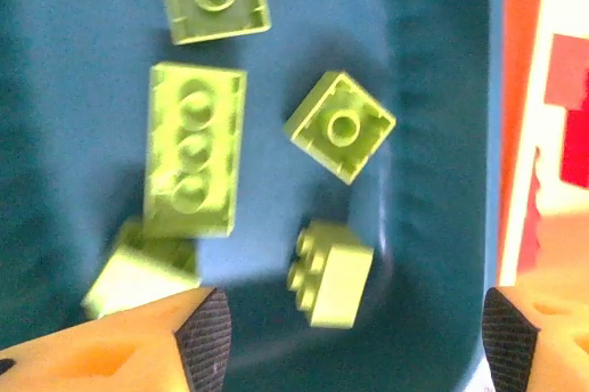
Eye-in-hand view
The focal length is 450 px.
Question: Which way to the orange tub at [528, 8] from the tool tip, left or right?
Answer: right

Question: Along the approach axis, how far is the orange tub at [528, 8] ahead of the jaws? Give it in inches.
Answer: approximately 3.6 inches

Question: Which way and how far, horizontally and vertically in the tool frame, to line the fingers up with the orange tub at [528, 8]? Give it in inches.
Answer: right by 2.4 inches and up by 1.9 inches

